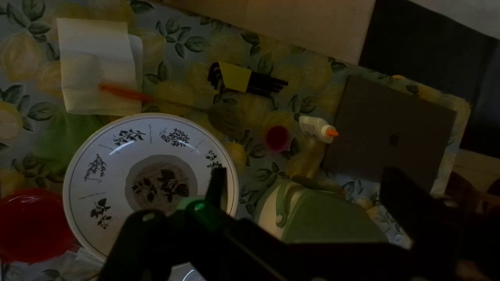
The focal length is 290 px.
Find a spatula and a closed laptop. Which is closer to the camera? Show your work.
Spatula: at (125, 93), depth ≈ 57.8 cm
Closed laptop: at (391, 132), depth ≈ 77.4 cm
Compare the depths: 57.8 < 77.4
Closer to the camera: spatula
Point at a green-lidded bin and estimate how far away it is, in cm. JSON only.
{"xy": [331, 218], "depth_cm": 50.8}
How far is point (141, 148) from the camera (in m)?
0.598
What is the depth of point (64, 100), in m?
0.540
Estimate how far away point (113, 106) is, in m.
0.575
